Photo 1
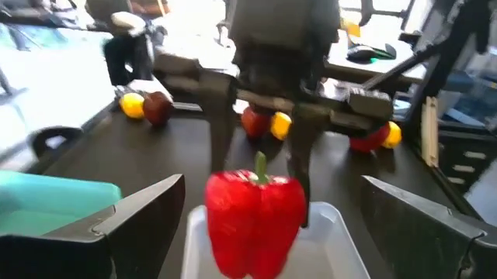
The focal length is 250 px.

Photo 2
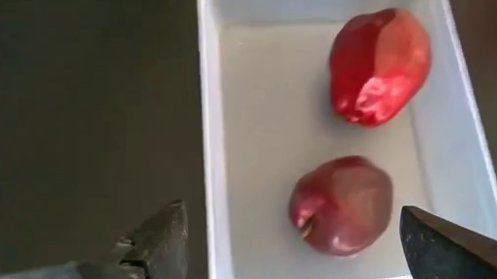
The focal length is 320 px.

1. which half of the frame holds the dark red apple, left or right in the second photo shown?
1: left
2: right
2
